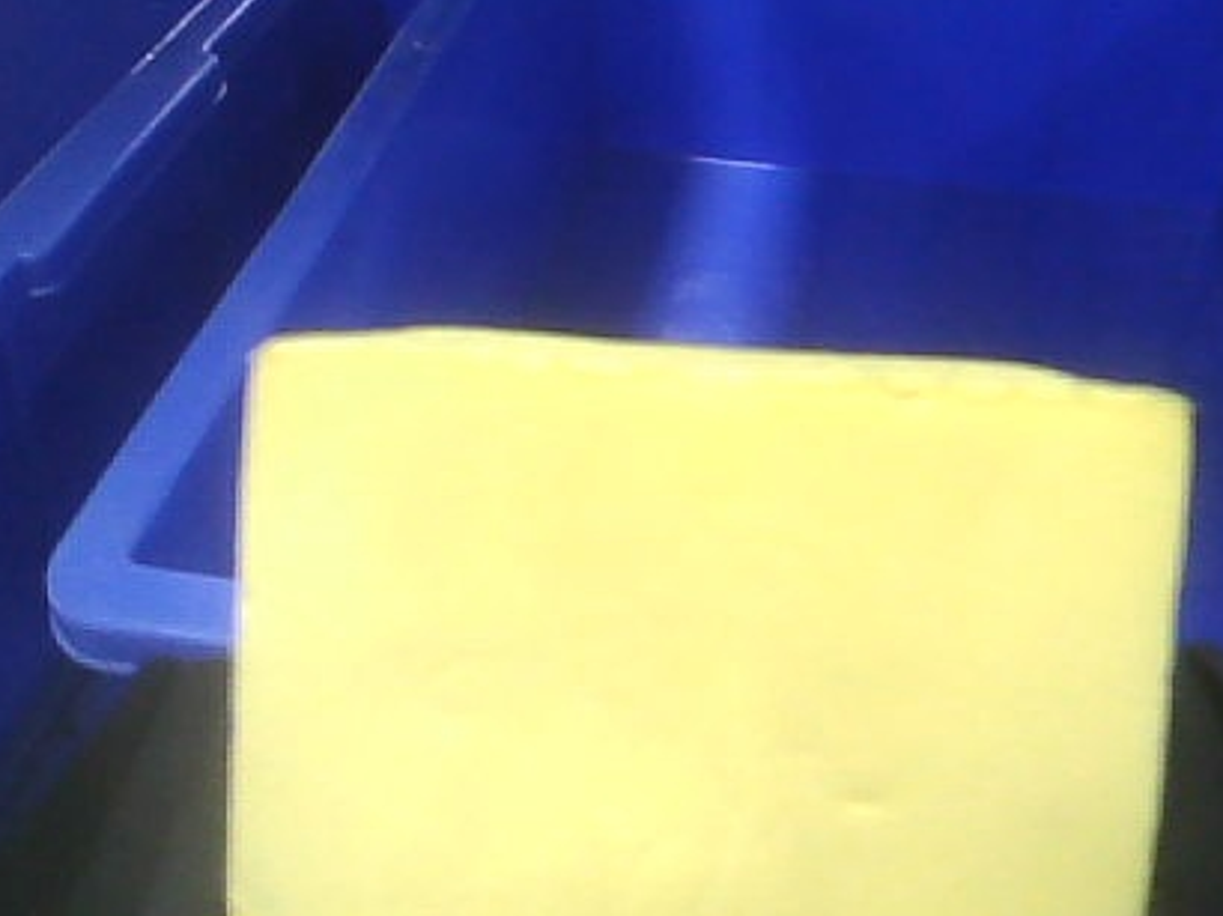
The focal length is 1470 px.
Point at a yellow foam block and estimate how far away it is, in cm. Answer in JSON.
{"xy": [693, 732], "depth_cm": 8.4}
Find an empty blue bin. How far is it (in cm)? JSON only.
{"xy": [979, 135], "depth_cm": 71.0}
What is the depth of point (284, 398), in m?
0.084
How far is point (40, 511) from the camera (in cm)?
43.8
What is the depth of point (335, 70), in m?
0.596
